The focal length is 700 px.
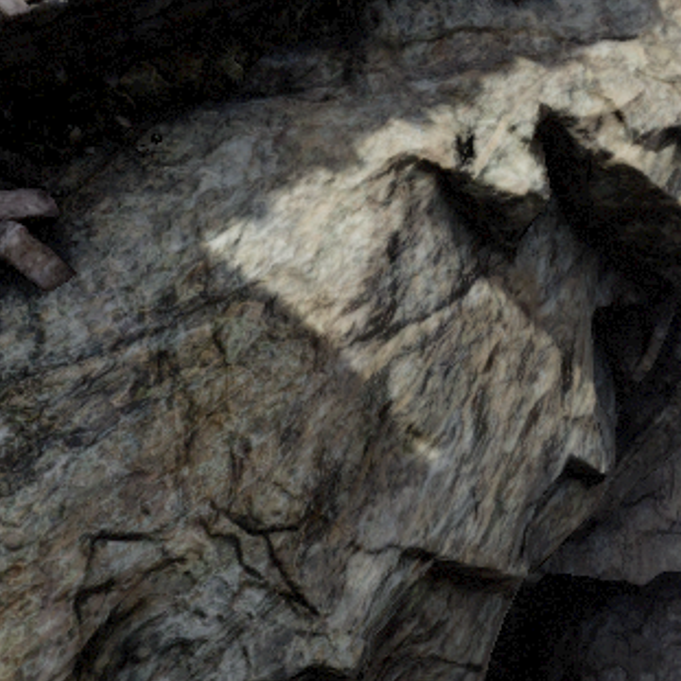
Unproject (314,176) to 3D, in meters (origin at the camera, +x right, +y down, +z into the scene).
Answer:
(-0.15, -1.07, 4.58)

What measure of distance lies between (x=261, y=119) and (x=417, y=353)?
1848 millimetres

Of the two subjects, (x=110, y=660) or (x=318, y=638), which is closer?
(x=110, y=660)

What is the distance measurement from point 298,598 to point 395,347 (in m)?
1.60

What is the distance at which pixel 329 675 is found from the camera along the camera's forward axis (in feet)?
13.8

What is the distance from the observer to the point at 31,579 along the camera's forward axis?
3.41 meters

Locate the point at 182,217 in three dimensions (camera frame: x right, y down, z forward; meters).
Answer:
(-0.91, -0.73, 4.25)

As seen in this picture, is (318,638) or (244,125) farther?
(244,125)

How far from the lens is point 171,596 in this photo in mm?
3772

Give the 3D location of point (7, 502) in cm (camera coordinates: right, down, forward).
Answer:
(-153, 75, 349)

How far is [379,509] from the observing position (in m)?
4.30

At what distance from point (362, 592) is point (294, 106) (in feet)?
10.4

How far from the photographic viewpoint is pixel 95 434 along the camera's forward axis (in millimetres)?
3722

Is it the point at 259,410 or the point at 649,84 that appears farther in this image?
the point at 649,84

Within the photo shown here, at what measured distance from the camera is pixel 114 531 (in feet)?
12.0

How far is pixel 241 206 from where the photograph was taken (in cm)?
435

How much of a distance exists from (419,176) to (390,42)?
1204mm

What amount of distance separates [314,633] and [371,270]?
2.16 metres

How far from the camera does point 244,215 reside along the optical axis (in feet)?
14.2

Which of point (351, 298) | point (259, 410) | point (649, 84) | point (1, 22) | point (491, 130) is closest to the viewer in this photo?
point (1, 22)

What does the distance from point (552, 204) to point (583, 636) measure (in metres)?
6.32

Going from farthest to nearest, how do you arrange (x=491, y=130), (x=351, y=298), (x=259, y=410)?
1. (x=491, y=130)
2. (x=351, y=298)
3. (x=259, y=410)

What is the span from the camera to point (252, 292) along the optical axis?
4143 millimetres
